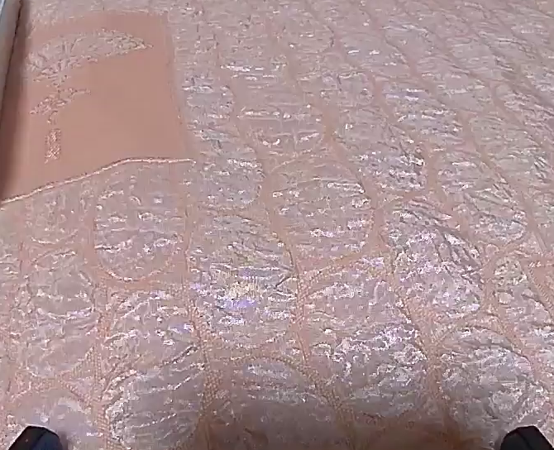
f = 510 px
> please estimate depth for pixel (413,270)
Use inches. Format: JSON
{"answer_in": 5.6}
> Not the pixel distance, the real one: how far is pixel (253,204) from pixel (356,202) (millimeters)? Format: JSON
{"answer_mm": 33}
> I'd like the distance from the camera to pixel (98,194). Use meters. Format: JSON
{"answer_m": 0.164}
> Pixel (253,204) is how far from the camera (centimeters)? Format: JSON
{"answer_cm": 16.0}
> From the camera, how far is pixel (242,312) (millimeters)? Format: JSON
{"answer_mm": 133}
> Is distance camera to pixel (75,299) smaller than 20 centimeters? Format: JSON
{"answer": true}
